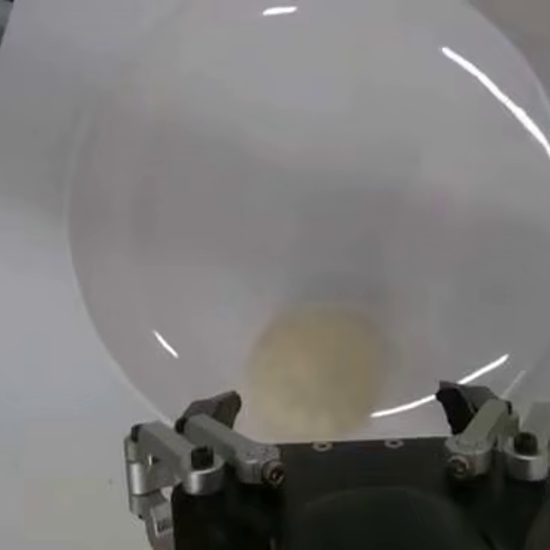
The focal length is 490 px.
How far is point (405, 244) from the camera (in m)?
0.323
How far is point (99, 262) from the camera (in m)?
0.303
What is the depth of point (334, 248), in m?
0.319
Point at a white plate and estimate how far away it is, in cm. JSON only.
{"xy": [322, 159], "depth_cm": 32.0}
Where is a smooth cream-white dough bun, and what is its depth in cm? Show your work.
Location: (316, 354)
Endpoints: (248, 373), (378, 373)
Span in the image = 378 - 248 = 130 px
True span ≈ 8.2 cm
Depth = focal length · true span / span in the image = 490 · 8.2 / 130 = 30.9 cm
